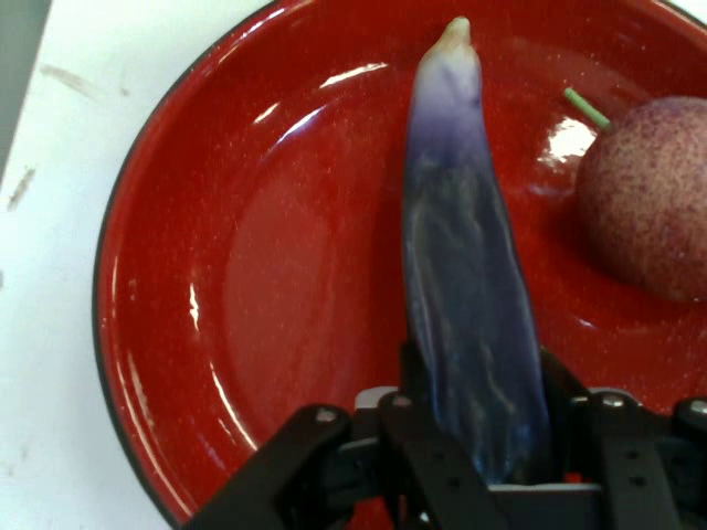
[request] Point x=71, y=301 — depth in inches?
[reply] 10.4
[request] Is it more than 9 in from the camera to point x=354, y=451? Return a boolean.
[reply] False
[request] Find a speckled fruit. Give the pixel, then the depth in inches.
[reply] x=652, y=210, 7.8 in
